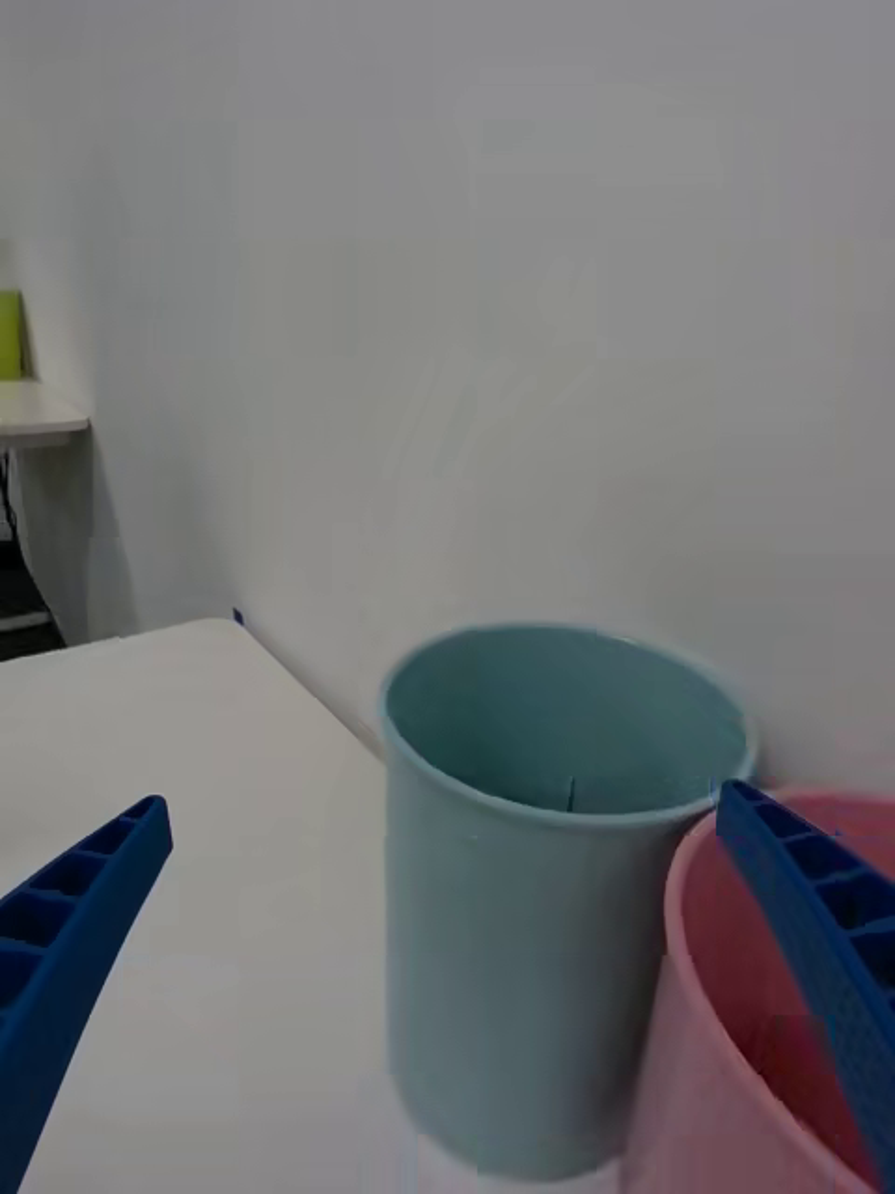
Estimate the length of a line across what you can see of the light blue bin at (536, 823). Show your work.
True size ≈ 26.5 cm
Edge pixels: (425, 1130), (602, 634)
Size in pixels = sqrt((602 - 425)^2 + (1130 - 634)^2) = 527 px
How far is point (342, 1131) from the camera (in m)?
0.36
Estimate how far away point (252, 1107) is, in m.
0.37
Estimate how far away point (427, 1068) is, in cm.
34.5
